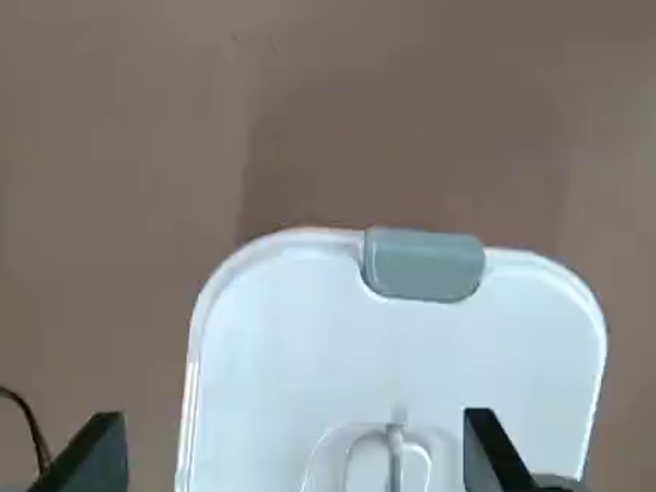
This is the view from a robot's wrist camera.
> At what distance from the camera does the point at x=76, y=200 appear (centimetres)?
approx. 43.6 cm
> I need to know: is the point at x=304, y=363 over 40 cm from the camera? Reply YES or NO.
NO
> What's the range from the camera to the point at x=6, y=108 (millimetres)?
approx. 415 mm
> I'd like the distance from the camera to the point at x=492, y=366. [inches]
approx. 12.7 in
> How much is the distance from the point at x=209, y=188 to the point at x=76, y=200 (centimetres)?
approx. 10.1 cm
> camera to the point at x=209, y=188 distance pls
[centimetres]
approx. 44.1 cm
